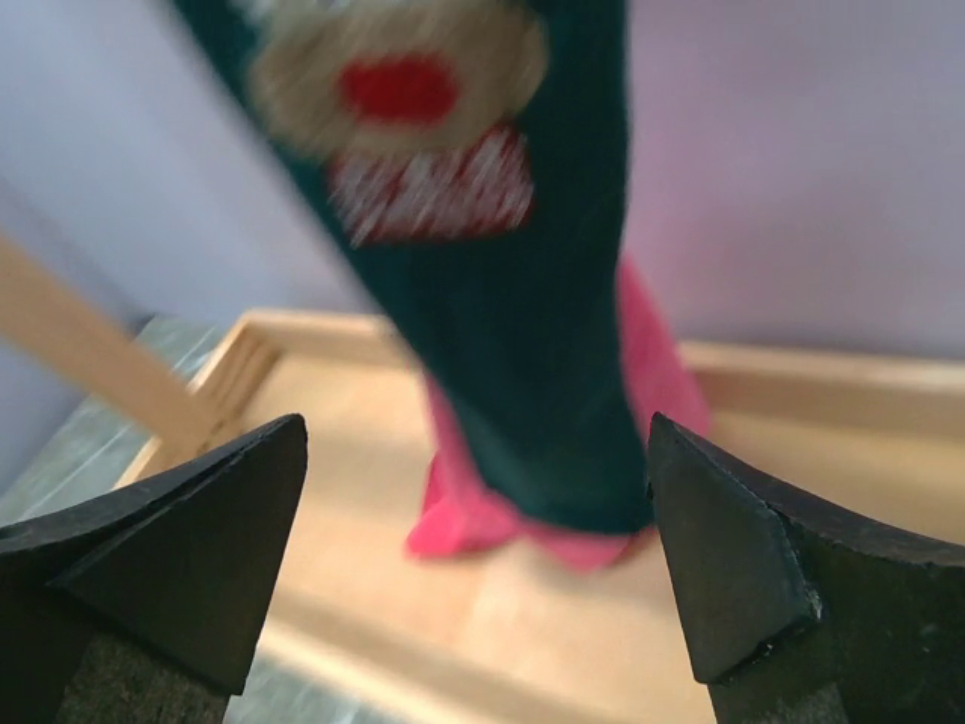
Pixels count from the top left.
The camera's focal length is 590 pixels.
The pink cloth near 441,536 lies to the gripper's left.
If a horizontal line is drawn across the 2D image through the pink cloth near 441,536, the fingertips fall above it.
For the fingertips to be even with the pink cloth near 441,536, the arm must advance 6.8 cm.
